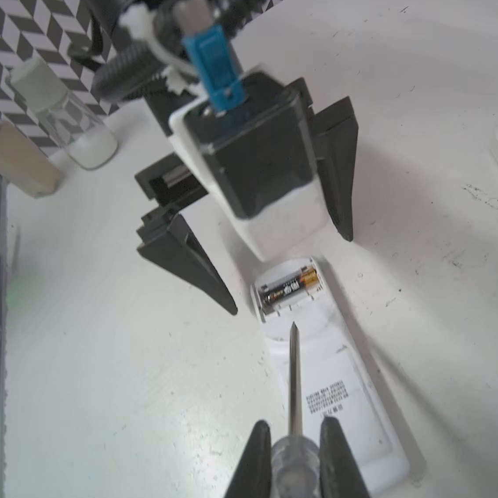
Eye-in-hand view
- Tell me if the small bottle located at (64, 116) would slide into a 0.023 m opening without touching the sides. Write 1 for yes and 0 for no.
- 0
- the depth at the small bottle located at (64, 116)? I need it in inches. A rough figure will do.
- The depth is 15 in.
